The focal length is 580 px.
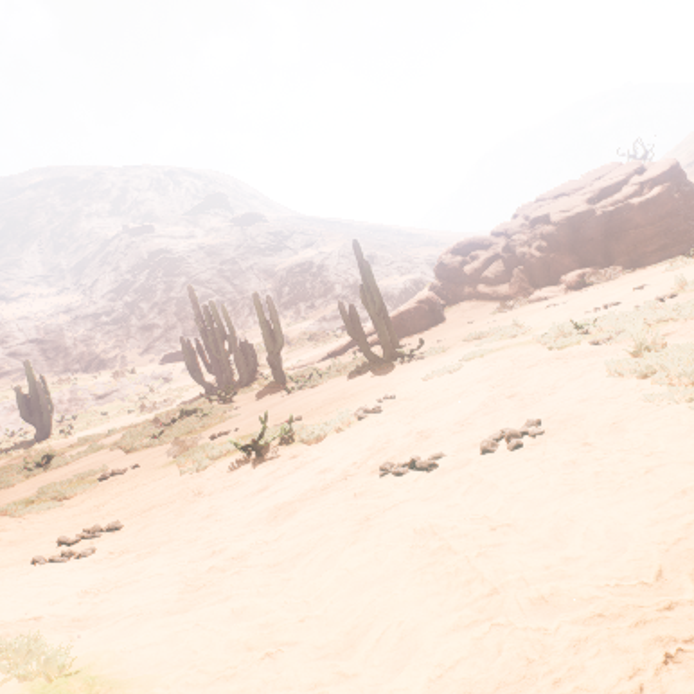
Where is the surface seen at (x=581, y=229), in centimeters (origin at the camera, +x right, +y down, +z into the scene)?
(972, -493, 2393)

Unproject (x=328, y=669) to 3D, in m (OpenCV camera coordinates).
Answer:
(-0.10, 1.62, 2.98)

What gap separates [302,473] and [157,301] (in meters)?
59.5

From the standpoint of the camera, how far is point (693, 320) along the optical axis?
9156 mm

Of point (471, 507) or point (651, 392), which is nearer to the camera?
point (471, 507)

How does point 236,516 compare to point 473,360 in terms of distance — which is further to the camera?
point 473,360

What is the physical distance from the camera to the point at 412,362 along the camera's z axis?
612 inches

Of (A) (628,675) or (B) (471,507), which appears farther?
(B) (471,507)

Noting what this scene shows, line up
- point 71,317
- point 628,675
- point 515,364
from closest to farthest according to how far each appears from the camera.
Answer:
point 628,675, point 515,364, point 71,317

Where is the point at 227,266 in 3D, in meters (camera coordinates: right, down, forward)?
(-13.87, -9.35, 65.80)

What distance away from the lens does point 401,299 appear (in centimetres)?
5761

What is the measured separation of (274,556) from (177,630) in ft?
3.66

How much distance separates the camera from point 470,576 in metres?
3.45

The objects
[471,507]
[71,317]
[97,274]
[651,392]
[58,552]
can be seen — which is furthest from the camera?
[97,274]

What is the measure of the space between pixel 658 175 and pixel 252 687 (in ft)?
91.9

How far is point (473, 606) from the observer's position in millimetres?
3144

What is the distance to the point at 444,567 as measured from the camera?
144 inches

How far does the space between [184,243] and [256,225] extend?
967cm

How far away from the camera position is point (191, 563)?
503cm

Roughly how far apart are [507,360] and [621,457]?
660 centimetres

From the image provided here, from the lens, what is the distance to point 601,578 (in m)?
3.03

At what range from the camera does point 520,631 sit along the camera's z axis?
2.79 m

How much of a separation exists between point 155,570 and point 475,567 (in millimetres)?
2908
